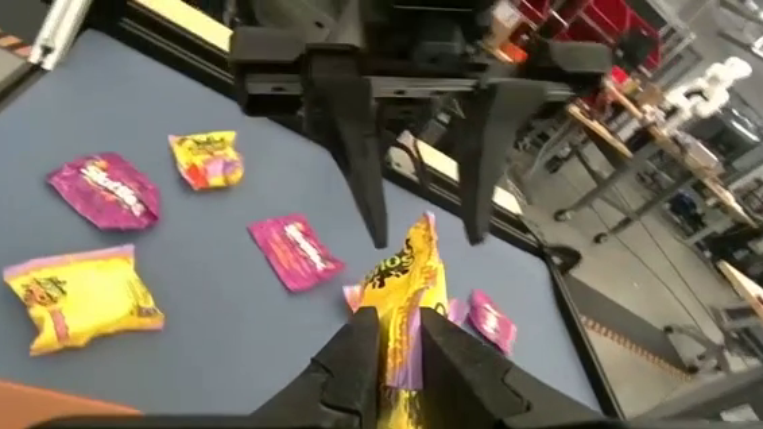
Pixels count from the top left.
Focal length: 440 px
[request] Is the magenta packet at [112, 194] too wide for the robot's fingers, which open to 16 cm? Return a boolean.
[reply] false
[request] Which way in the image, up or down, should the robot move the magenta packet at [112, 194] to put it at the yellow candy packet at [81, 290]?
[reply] down
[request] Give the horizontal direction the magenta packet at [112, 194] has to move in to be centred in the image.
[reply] right
